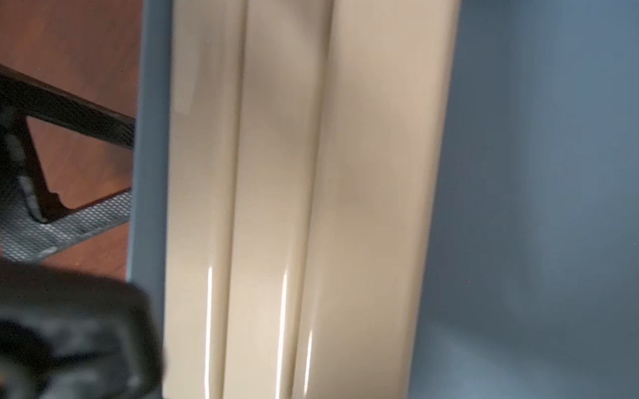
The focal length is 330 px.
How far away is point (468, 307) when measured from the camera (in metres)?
0.11

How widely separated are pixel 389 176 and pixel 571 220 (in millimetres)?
63

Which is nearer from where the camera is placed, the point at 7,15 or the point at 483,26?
the point at 483,26

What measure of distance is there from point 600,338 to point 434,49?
9.3 centimetres

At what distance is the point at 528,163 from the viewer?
0.10 meters

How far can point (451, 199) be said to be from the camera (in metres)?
0.11

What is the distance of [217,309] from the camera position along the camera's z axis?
10.8 centimetres

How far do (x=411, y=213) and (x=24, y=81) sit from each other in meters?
0.14

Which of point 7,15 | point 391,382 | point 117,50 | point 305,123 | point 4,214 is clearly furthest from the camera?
point 7,15

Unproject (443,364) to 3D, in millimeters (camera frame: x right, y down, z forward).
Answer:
(44, 54, 109)

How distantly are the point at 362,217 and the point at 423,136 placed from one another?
2.1 cm

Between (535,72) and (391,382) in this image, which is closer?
(391,382)

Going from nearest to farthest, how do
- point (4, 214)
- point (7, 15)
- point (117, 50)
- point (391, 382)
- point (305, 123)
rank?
point (391, 382)
point (305, 123)
point (4, 214)
point (117, 50)
point (7, 15)

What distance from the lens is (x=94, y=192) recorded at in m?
0.17

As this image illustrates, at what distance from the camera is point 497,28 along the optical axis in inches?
3.94

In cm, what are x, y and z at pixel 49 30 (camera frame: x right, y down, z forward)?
(-12.8, -7.4, 18.1)

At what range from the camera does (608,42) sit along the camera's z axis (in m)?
0.09

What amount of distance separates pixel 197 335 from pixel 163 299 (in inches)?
0.69

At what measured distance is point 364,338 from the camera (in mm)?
73

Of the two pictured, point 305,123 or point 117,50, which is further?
point 117,50

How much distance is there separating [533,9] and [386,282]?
0.09m

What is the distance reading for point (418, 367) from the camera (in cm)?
11.3

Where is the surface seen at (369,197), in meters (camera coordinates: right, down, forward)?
(0.012, 0.000, 0.076)
